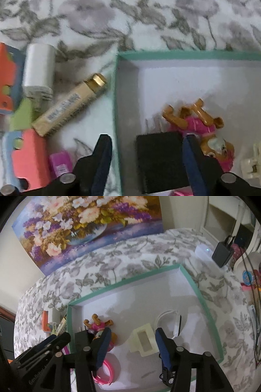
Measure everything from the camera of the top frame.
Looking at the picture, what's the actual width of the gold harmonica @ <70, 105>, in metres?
About 0.020 metres.
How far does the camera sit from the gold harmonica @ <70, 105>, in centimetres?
About 17.7 centimetres.
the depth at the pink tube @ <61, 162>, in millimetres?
About 165 millimetres.
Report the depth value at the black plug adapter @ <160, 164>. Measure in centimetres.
About 16.0 centimetres.
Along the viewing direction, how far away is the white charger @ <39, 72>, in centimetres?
About 16.2 centimetres.
